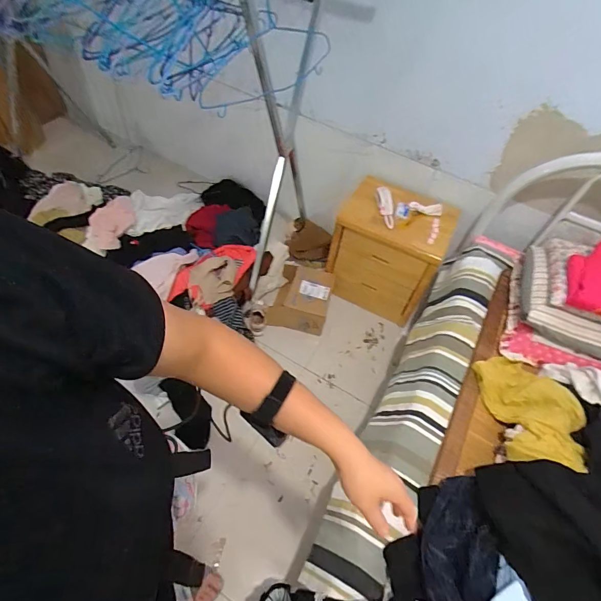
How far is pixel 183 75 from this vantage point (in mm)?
942

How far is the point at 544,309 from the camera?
115.4 centimetres

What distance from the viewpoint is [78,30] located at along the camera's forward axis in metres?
0.924

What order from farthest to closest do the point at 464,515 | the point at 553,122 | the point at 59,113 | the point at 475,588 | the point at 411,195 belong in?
the point at 59,113 > the point at 411,195 > the point at 553,122 > the point at 464,515 > the point at 475,588

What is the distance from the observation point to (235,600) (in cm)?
111.9

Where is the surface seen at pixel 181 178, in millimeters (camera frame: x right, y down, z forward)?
(-670, -687, 2145)

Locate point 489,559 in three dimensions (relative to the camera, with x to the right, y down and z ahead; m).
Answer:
(0.391, 0.537, 0.791)

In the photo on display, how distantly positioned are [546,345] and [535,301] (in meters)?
0.143

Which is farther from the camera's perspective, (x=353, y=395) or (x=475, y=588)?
(x=353, y=395)

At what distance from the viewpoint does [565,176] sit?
1279mm

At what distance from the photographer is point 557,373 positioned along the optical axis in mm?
1177

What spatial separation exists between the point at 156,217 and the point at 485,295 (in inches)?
58.22

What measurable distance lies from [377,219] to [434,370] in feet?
2.020

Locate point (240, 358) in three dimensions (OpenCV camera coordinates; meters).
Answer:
(-0.068, 0.065, 0.433)

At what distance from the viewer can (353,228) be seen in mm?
1482

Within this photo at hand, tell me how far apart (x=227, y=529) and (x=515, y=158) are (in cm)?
168.0

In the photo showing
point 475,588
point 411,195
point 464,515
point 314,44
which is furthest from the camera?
point 411,195

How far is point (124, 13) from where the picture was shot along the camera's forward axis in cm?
104.0

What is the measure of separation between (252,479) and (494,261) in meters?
1.211

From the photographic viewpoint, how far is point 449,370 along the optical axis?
3.917 feet

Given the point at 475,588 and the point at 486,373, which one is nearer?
the point at 475,588

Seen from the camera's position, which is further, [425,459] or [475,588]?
[425,459]

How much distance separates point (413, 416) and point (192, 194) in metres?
1.549
